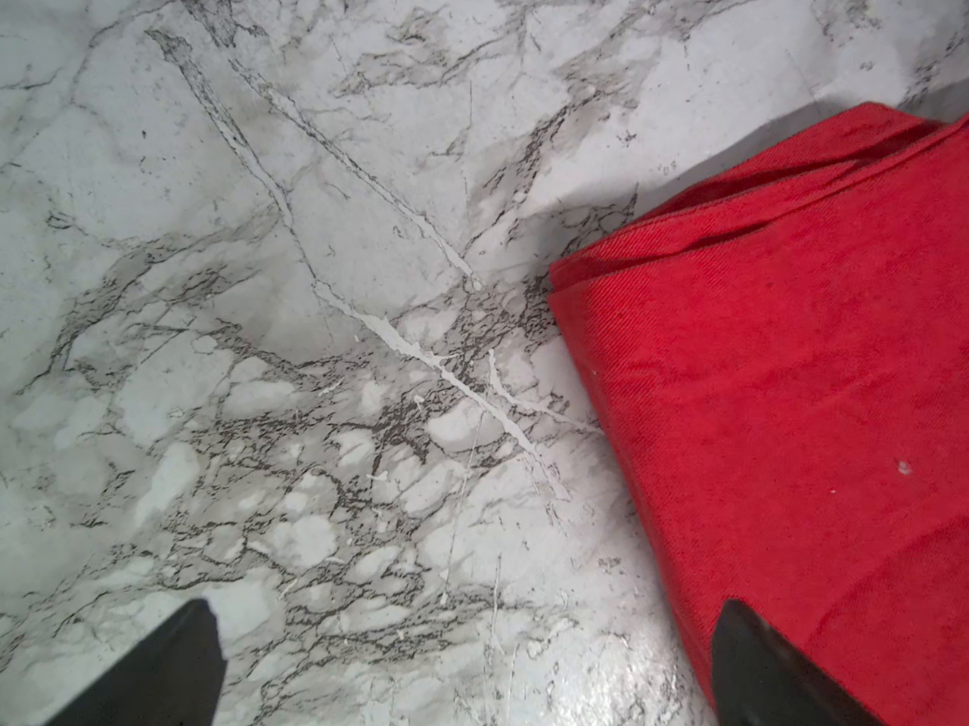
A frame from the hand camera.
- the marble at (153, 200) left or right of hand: Left
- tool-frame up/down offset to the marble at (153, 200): Up: 32 millimeters
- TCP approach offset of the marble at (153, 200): 188 millimeters
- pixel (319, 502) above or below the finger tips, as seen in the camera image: Above
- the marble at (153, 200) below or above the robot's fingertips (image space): Above
